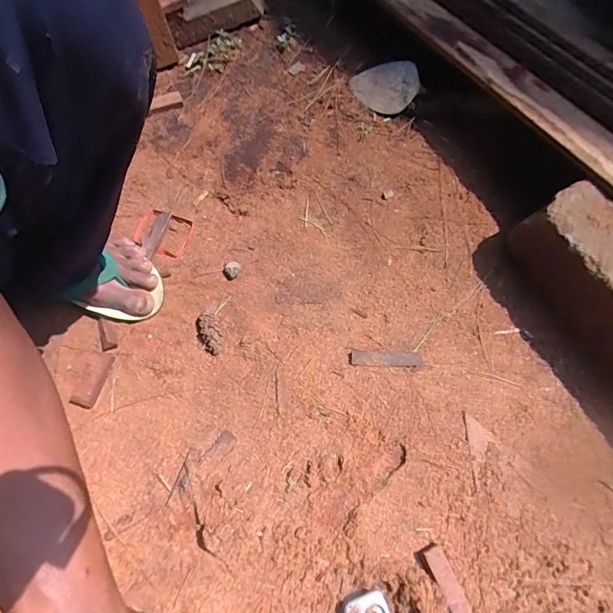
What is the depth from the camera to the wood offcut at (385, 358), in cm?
50.5
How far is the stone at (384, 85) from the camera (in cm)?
67.5
